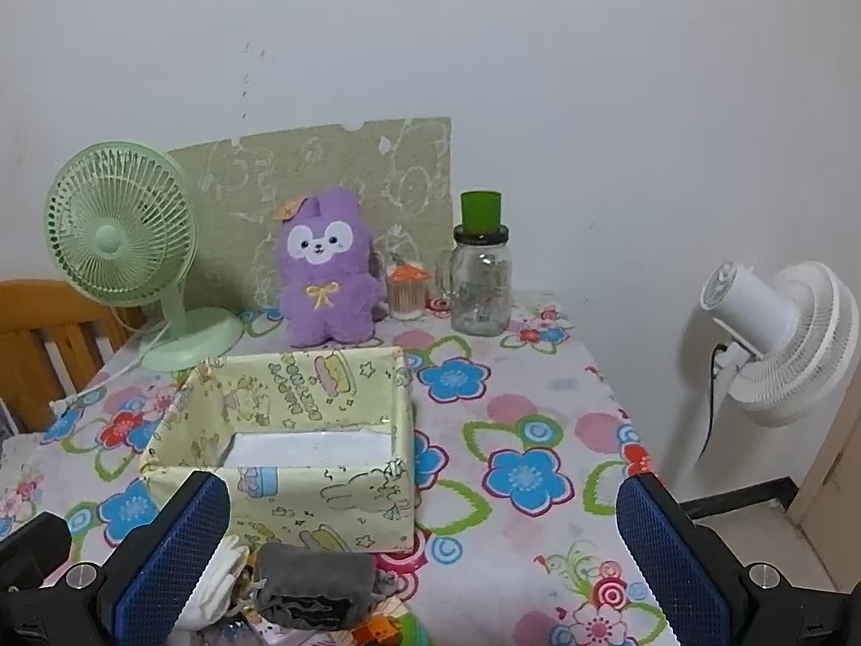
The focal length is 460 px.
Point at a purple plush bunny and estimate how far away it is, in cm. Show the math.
Pixel: (326, 280)
Opposite edges: (281, 280), (371, 260)
Size in the image = √((371 − 281)² + (280 − 260)²) = 92 px
True size ≈ 12.5 cm
Distance from the camera = focal length × true size / size in the image = 460 × 12.5 / 92 = 62.5 cm
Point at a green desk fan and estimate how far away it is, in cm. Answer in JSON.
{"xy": [123, 238], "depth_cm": 44.4}
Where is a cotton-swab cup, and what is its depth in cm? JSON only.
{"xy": [409, 287], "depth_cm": 64.4}
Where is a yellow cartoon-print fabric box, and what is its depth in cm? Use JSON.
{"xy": [292, 509], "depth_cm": 29.0}
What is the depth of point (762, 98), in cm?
56.7
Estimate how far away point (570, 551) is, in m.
0.316
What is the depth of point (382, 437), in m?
0.435
